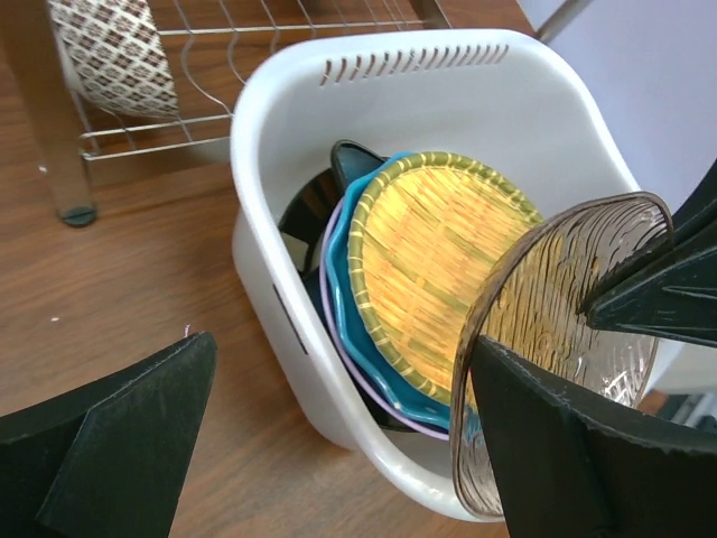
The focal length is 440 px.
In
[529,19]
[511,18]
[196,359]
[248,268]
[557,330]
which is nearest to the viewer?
[196,359]

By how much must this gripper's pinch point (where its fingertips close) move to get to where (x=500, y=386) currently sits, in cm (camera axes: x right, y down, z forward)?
(4.4, 0.6, -3.2)

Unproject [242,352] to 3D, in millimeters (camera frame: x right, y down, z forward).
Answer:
(-93, 60, 330)

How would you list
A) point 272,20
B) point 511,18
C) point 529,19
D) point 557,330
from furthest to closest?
point 529,19
point 511,18
point 272,20
point 557,330

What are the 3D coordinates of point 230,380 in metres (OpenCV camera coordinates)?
(-0.100, 0.079, 0.320)

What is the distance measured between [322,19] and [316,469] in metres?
0.44

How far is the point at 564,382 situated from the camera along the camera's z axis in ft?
0.32

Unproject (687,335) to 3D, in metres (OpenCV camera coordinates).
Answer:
(0.158, 0.031, 0.212)

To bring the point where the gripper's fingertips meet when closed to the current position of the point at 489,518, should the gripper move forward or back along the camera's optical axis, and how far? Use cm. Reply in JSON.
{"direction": "forward", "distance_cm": 2.9}

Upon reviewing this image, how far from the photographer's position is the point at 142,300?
1.017ft

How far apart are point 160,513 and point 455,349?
0.659 feet

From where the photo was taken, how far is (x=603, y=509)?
68 millimetres

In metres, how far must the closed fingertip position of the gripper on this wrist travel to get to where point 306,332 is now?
0.06

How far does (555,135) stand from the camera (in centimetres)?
41.7

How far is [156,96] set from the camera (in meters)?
0.26

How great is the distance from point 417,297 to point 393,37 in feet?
0.57

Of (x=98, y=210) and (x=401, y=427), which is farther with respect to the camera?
(x=98, y=210)

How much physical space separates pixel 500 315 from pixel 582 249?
0.05m

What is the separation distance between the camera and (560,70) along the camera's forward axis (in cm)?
38.2

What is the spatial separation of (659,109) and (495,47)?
455 millimetres

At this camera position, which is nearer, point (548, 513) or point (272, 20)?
point (548, 513)

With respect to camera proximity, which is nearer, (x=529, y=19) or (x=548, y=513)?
(x=548, y=513)

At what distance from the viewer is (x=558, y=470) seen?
83mm

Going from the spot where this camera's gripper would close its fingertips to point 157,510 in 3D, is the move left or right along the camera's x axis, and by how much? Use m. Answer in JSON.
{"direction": "left", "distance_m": 0.043}

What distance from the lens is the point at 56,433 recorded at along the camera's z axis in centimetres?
7.1

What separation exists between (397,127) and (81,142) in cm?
23.1

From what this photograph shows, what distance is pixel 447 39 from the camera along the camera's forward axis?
0.31 meters
